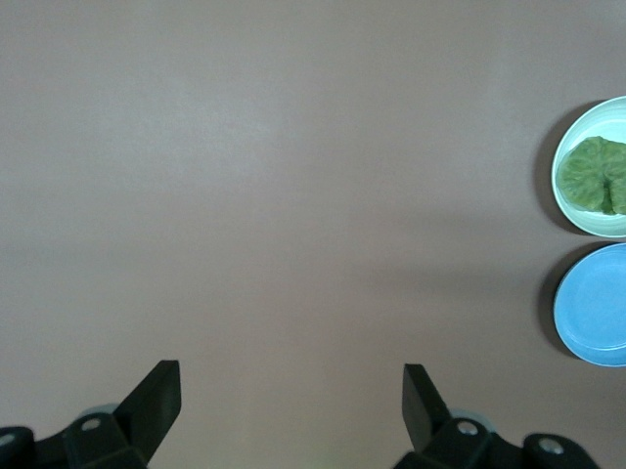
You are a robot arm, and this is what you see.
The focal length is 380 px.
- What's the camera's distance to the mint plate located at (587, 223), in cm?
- 56.3 cm.
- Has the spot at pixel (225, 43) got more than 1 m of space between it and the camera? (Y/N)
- N
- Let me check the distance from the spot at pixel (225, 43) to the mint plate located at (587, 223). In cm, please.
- They're about 59.8 cm apart.
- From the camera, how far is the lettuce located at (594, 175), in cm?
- It's roughly 55.5 cm from the lens.
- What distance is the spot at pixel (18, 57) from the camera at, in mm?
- Around 561 mm.
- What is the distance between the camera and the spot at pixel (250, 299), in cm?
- 61.5 cm.
